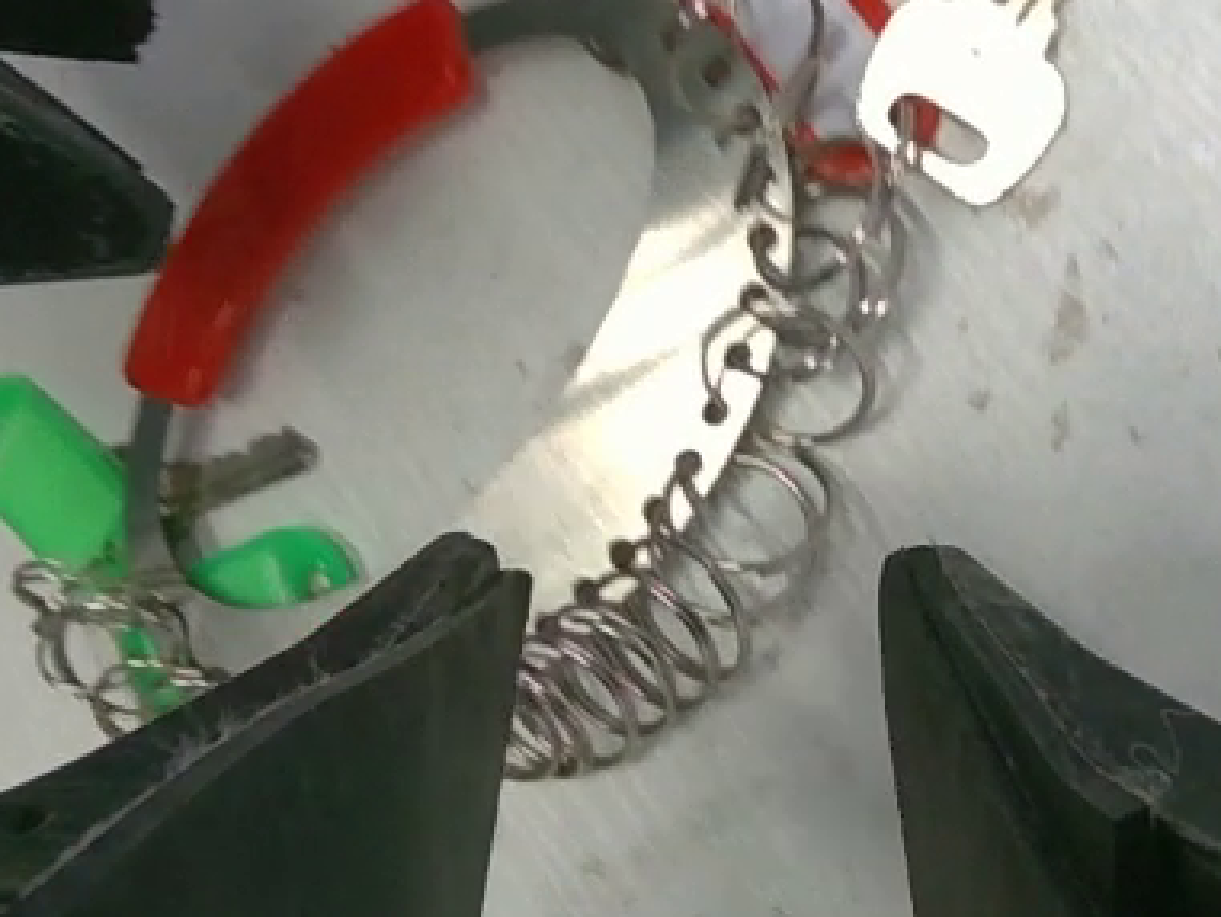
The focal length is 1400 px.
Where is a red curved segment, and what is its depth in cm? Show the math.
Position in the image: (395, 78)
Edge pixels: (128, 380), (454, 5)
Span in pixels = √((454 - 128)² + (380 - 5)²) = 497 px
True span ≈ 8.1 cm
Distance = focal length × true span / span in pixels = 1400 × 8.1 / 497 = 22.8 cm
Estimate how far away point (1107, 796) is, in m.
0.077
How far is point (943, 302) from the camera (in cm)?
18.4
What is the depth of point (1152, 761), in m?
0.084
